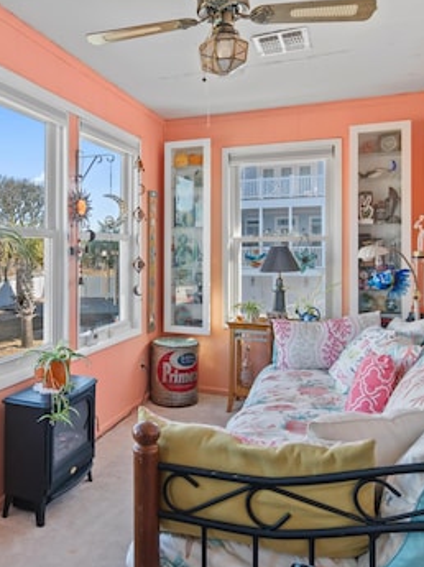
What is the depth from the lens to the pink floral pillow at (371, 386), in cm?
229.3
